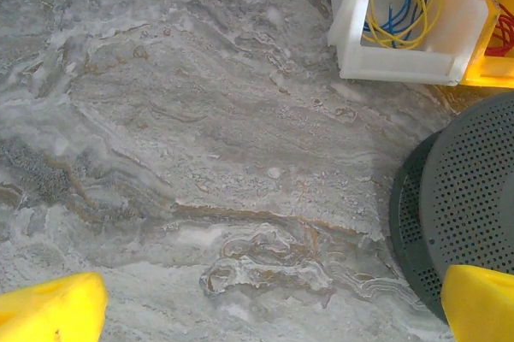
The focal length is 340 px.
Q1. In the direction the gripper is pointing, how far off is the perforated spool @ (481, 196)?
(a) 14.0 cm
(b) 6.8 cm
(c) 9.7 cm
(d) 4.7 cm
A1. (a) 14.0 cm

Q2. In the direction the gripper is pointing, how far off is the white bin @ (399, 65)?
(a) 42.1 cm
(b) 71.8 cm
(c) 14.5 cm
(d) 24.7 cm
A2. (d) 24.7 cm

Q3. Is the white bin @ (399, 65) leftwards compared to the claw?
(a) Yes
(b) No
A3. (b) No

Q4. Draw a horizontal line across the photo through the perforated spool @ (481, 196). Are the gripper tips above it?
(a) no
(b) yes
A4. (a) no

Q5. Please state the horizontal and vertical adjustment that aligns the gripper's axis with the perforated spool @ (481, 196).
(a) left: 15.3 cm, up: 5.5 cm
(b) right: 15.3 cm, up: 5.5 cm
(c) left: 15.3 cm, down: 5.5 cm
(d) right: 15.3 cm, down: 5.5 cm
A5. (d) right: 15.3 cm, down: 5.5 cm

